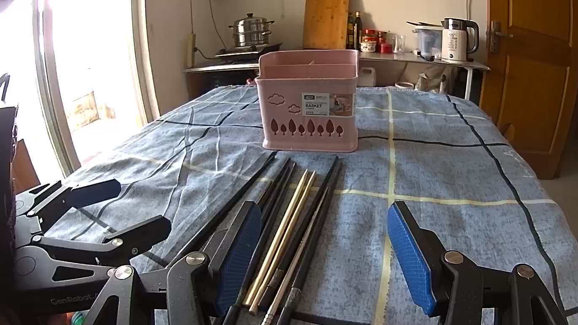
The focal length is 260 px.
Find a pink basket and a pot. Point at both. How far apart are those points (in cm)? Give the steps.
Pink basket: pixel (306, 89), depth: about 35.6 cm
Pot: pixel (252, 30), depth: about 150.3 cm
Difference across the image: about 76.1 cm
Depth difference = 150.3 - 35.6 = 114.7 cm
Total distance = sqrt(difference across the image^2 + depth difference^2) = sqrt(76.1^2 + 114.7^2) = 137.6 cm
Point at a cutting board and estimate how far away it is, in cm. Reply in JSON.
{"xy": [327, 5], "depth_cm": 159.3}
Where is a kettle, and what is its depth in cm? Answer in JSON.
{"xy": [456, 49], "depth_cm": 114.9}
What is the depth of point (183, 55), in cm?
149.3
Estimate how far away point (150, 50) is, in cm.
124.0
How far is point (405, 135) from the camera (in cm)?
42.1
